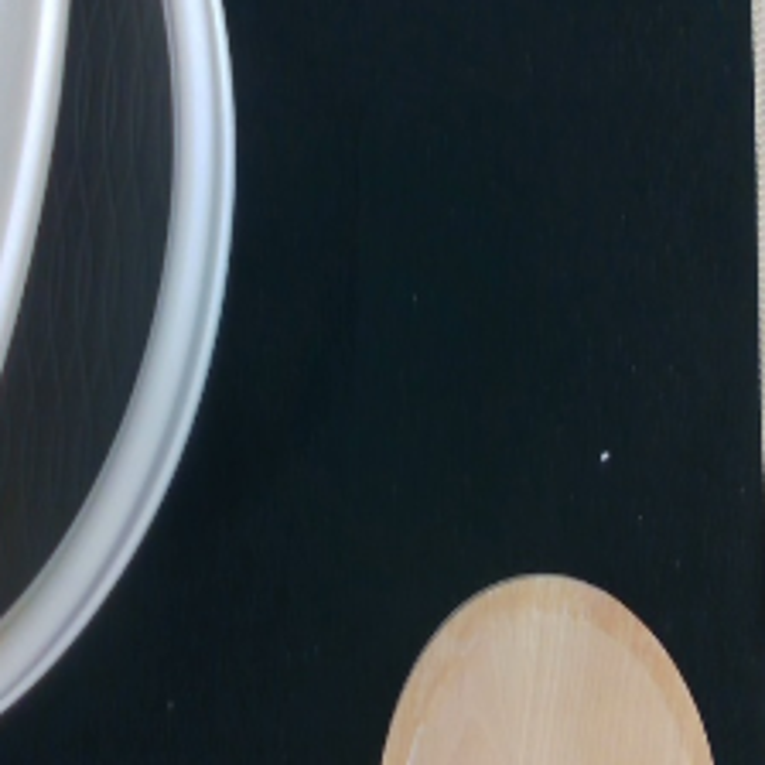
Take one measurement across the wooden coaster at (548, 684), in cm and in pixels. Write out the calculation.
Physical size ≈ 9.8 cm
Edge pixels: (411, 669), (677, 669)
Apparent size = 677 − 411 = 266 px
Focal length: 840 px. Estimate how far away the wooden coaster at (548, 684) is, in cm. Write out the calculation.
Distance = focal length × physical size / apparent size = 840 × 9.8 / 266 = 30.9 cm
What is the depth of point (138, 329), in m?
0.313
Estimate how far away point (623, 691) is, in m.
0.310
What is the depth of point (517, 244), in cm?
31.7
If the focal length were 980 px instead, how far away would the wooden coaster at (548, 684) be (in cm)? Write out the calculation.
Distance = focal length × physical size / apparent size = 980 × 9.8 / 266 = 36.1 cm
